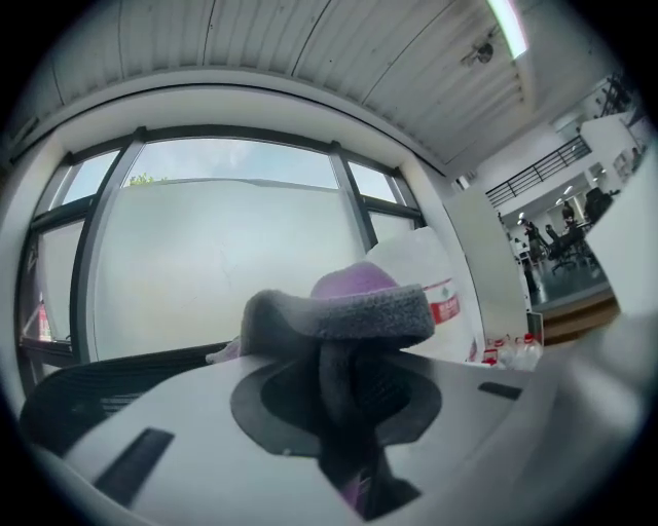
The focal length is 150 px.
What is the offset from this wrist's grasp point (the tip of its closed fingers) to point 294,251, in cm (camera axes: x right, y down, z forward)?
(-21.7, -12.6, 75.3)

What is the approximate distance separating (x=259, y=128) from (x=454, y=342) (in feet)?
5.769

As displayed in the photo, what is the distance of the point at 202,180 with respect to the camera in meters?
0.718

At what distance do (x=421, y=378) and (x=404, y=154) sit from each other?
216.7 centimetres

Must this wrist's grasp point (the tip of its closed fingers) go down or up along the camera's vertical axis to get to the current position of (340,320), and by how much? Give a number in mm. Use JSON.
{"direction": "up", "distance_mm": 25}

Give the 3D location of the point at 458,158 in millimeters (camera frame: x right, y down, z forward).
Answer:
(2198, -1831, 1920)

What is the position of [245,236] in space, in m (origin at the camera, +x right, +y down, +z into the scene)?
(-0.459, -0.145, 0.757)

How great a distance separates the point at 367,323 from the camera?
0.073 metres

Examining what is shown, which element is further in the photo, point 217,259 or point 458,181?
point 458,181

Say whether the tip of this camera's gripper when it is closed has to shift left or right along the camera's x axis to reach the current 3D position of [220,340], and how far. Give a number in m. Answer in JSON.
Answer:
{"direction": "left", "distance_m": 0.505}

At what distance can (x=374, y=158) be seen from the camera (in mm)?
1557

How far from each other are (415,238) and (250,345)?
451mm

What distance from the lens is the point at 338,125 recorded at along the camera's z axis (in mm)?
1108

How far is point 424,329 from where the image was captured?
0.074m

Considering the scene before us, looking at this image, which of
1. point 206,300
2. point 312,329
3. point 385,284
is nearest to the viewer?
point 312,329

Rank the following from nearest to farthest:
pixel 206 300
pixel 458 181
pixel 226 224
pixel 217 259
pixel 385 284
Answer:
pixel 385 284
pixel 206 300
pixel 217 259
pixel 226 224
pixel 458 181

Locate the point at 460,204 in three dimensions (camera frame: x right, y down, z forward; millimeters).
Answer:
(1252, -575, 1195)

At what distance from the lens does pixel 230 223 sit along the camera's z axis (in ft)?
2.418

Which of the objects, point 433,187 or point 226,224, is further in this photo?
point 433,187

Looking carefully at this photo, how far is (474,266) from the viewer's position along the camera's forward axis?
3.731ft

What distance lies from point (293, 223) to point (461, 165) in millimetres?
3056

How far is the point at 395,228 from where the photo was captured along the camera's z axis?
139.1 cm

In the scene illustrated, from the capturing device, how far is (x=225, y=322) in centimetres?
60.2

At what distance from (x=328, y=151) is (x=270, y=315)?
1.649 m

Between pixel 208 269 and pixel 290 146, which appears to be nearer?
pixel 208 269

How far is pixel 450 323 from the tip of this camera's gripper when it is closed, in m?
0.400

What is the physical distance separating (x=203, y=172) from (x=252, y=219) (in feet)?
1.726
